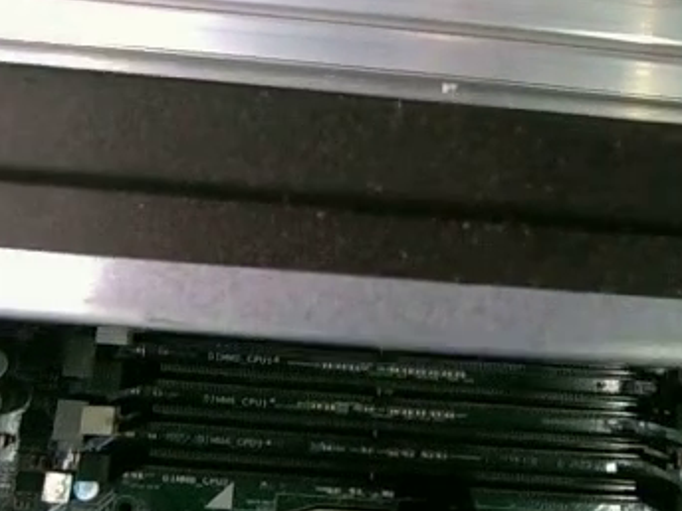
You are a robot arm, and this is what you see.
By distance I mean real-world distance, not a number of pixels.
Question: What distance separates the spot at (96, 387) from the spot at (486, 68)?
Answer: 0.143 m

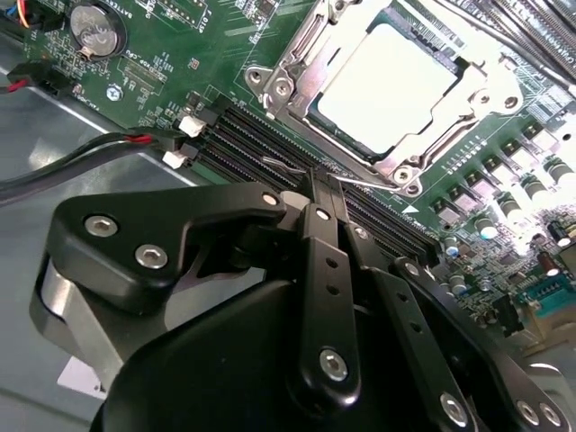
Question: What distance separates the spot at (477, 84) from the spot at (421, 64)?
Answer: 0.024 m

